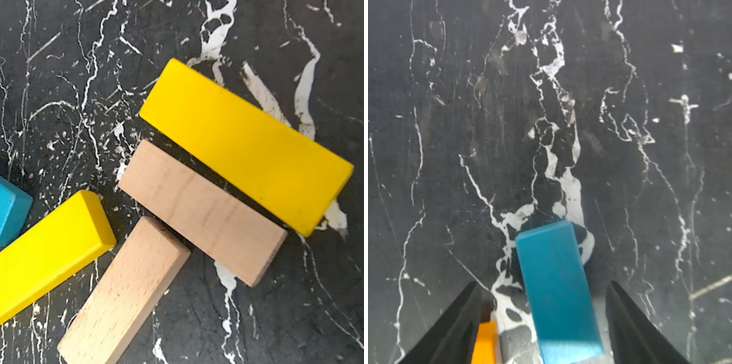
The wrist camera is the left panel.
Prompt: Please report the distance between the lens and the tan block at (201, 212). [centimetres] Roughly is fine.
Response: 15

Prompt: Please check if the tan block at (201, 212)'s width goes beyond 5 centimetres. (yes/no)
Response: no

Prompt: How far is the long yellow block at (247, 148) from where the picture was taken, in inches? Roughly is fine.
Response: 6

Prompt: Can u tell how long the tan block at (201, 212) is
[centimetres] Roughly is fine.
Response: 8

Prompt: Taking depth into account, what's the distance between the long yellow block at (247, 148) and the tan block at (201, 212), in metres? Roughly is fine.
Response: 0.03

